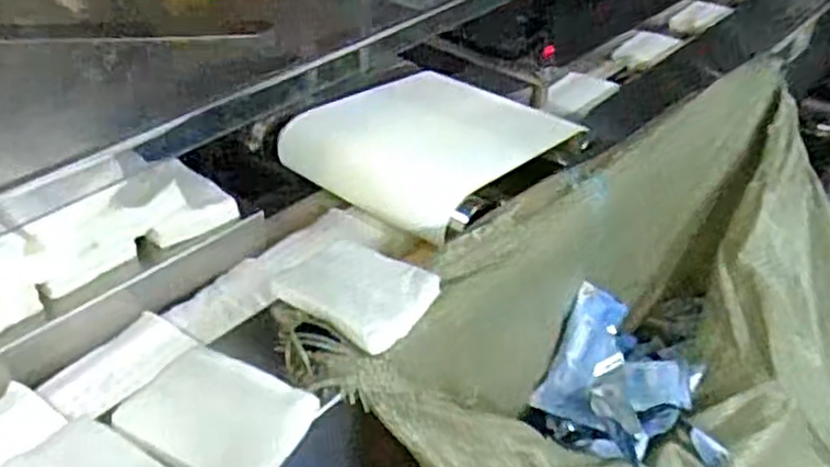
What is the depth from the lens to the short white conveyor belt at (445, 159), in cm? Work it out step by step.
Edge pixels: (277, 153), (586, 128)
Actual span parallel to the image plane ≈ 30.0 cm
Span in pixels = √((586 - 277)² + (153 - 128)²) = 310 px
Focal length ≈ 750 px
Distance = focal length · actual span / span in pixels = 750 · 30.0 / 310 = 72.6 cm
